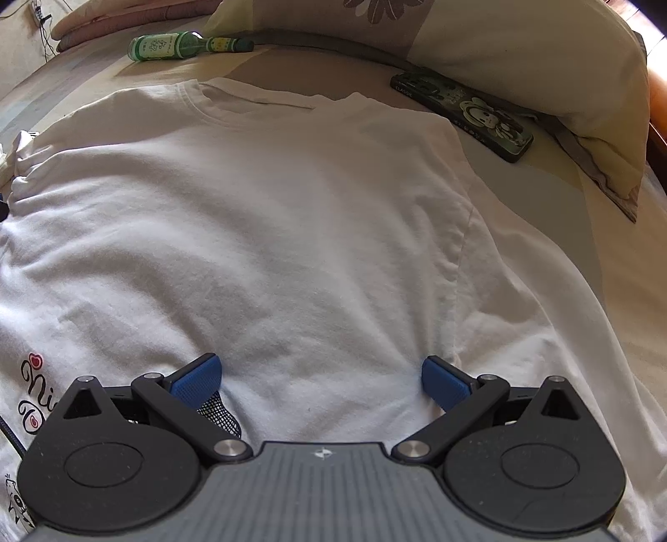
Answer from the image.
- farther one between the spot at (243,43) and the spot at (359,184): The spot at (243,43).
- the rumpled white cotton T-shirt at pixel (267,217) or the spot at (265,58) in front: The rumpled white cotton T-shirt at pixel (267,217).
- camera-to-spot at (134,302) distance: 6.1 inches.
